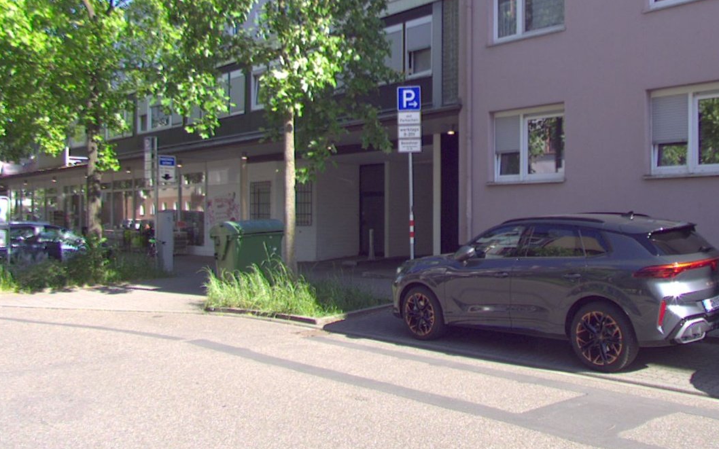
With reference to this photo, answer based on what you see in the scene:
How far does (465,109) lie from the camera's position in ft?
45.5

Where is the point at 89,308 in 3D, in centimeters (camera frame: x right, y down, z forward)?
(-512, 155, 1367)

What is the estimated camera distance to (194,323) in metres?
11.5

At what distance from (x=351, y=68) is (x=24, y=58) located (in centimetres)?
696

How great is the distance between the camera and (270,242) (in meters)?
14.1

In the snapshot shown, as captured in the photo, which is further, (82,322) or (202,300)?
(202,300)

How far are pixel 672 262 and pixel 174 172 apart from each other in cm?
1598

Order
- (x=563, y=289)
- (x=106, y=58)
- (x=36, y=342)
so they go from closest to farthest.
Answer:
1. (x=563, y=289)
2. (x=36, y=342)
3. (x=106, y=58)

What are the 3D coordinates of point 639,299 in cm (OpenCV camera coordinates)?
(275, 72, 643)

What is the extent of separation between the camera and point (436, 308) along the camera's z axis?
8.63m

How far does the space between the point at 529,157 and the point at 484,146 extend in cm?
98

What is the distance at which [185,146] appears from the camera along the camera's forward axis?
2756cm

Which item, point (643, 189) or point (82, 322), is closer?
point (643, 189)

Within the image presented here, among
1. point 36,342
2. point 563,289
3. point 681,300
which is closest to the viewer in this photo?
point 681,300

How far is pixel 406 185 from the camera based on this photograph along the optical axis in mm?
23009

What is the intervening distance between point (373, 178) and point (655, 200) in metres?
13.4

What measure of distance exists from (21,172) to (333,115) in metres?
28.4

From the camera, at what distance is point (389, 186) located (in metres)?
22.5

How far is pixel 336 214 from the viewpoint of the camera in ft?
76.4

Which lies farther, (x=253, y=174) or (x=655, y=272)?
(x=253, y=174)

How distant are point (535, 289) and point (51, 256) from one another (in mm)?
15383

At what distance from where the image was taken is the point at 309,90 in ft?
37.4

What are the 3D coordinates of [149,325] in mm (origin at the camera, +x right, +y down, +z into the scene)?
(-3302, 1563, 11298)
